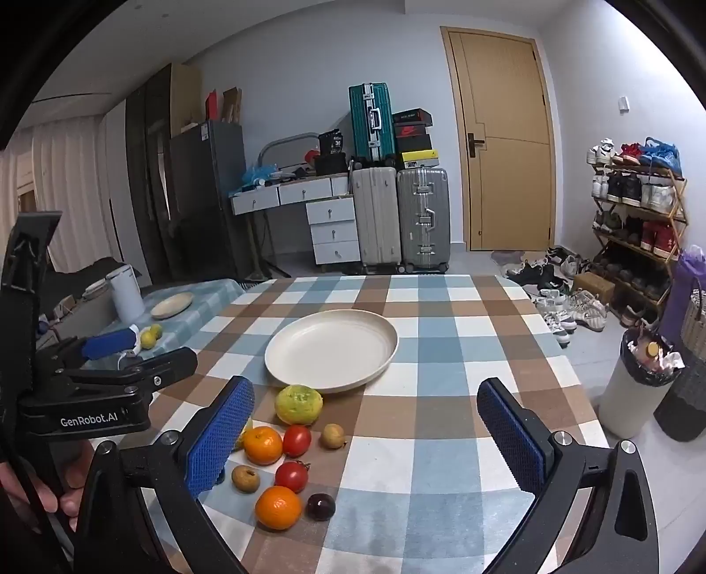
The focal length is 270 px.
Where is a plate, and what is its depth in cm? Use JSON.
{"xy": [329, 351], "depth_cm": 40.8}
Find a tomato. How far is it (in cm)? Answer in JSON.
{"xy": [298, 437], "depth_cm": 24.4}
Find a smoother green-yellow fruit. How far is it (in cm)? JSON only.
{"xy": [298, 403], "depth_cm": 26.4}
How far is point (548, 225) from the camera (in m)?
2.06
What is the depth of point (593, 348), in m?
0.90
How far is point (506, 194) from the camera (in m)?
2.02
